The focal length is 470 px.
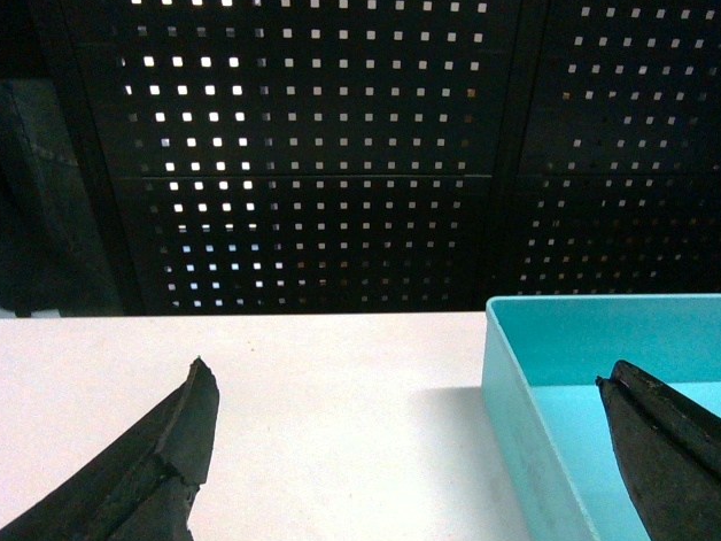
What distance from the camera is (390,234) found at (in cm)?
77.3

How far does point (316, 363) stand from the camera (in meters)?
0.466

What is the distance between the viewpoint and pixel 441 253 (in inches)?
31.47

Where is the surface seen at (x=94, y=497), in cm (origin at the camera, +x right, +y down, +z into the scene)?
(-3.7, 3.2, 6.5)

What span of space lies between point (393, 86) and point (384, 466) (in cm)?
50.5

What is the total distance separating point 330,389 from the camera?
0.437 m

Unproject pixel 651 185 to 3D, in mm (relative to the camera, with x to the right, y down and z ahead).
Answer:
(491, -144, 773)

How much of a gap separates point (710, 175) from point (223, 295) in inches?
33.51

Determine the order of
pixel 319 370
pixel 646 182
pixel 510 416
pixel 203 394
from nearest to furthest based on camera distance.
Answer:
pixel 203 394, pixel 510 416, pixel 319 370, pixel 646 182

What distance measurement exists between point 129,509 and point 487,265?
795 millimetres

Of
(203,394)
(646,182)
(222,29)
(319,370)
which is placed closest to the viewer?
(203,394)

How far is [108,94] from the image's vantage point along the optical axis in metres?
0.631

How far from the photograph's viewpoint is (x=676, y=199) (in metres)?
0.791

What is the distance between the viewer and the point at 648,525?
0.290 ft

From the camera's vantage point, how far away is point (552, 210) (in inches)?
30.61

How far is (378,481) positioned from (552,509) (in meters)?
0.139

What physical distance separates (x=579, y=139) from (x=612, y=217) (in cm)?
16.6

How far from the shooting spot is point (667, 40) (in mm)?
659

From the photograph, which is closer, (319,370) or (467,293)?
(319,370)

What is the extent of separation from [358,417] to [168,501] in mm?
346

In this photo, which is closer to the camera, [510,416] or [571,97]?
[510,416]

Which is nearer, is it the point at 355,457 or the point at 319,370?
the point at 355,457

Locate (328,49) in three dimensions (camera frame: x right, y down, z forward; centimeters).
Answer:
(-4.2, -29.2, 62.3)
